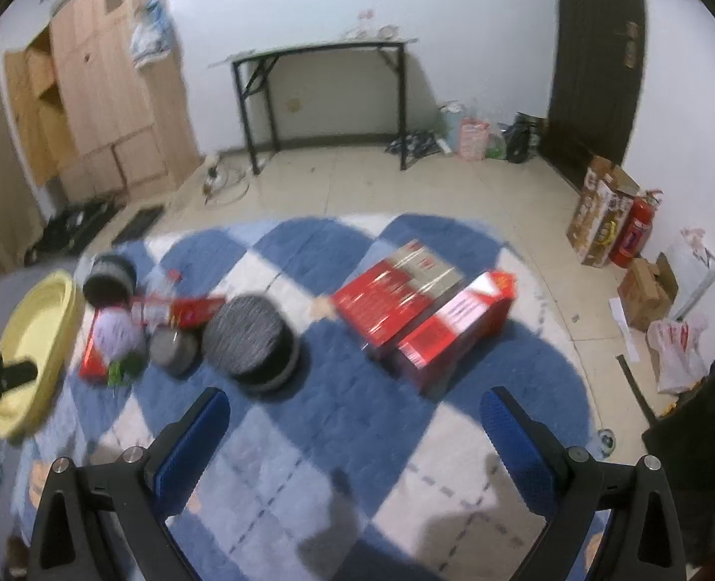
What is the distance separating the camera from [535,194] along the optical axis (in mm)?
1397

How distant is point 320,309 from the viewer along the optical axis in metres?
0.282

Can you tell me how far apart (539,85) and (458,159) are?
87.7cm

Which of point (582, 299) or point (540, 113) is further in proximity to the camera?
point (540, 113)

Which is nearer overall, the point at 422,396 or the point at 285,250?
the point at 422,396

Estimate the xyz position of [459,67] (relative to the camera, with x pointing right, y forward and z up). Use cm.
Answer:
(63.5, 143.2, 138.8)

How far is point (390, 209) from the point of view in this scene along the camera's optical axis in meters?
1.281

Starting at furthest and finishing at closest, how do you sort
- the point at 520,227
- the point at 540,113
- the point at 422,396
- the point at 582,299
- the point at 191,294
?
the point at 540,113 > the point at 520,227 > the point at 582,299 > the point at 191,294 > the point at 422,396

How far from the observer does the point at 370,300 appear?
0.214 m

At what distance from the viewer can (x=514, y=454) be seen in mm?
77

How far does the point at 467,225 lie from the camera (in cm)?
35.3

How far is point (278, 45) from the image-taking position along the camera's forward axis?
53.08 inches

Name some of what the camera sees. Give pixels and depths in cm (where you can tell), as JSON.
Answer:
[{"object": "black cylinder", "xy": [250, 342], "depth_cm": 21.1}, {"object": "fire extinguisher", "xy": [634, 230]}]

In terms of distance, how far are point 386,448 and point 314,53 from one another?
2005 mm

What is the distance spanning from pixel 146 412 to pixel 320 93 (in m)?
1.961

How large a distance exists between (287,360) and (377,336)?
0.075 m

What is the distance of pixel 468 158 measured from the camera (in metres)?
1.668

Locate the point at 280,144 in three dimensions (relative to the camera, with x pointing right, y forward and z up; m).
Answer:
(-0.516, 1.858, 1.001)
